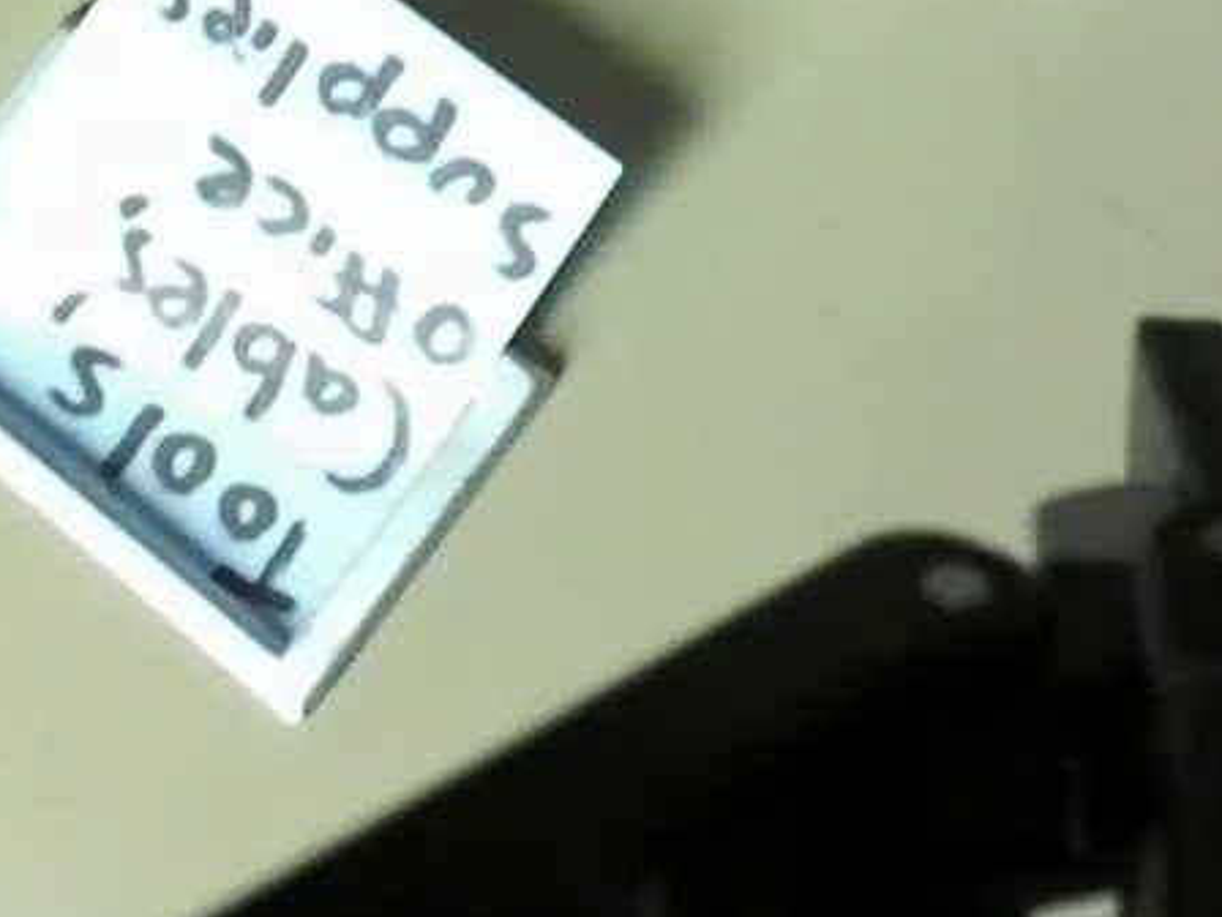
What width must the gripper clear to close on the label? 7.6 cm
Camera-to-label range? 26.6 cm
